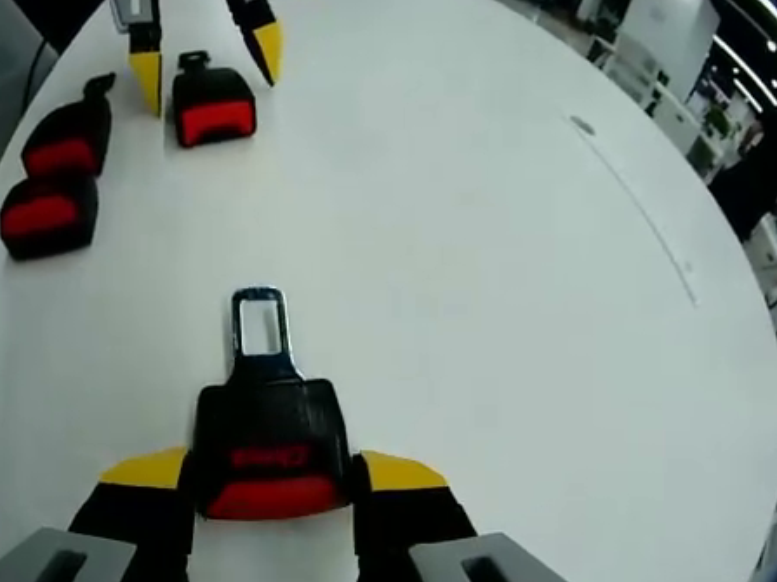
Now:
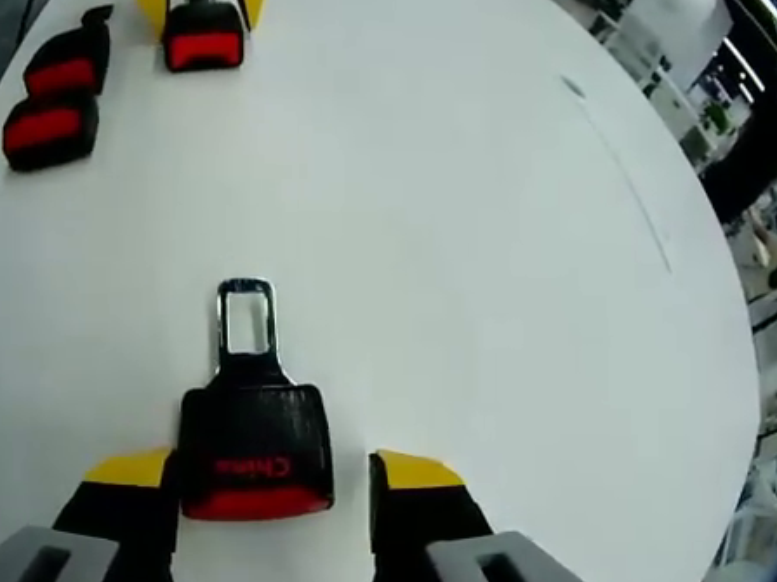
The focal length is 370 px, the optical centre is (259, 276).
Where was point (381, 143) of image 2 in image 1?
[400, 216]
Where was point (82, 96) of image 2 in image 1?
[80, 179]
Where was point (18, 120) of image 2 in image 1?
[14, 206]
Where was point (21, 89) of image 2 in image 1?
[20, 169]
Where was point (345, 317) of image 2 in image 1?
[368, 418]
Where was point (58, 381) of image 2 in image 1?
[63, 486]
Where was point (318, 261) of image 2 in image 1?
[338, 358]
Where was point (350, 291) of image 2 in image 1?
[373, 389]
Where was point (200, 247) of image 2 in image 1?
[209, 349]
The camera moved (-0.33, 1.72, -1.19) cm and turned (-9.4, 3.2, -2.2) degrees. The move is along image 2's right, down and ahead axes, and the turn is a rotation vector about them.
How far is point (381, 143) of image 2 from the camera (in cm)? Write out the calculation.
Match in image 1: (400, 216)
Lens distortion: too large to triangulate
Estimated depth ≈ 19.9 cm
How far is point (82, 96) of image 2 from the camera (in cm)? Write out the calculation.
Match in image 1: (80, 179)
Lens distortion: too large to triangulate
Estimated depth ≈ 16.5 cm
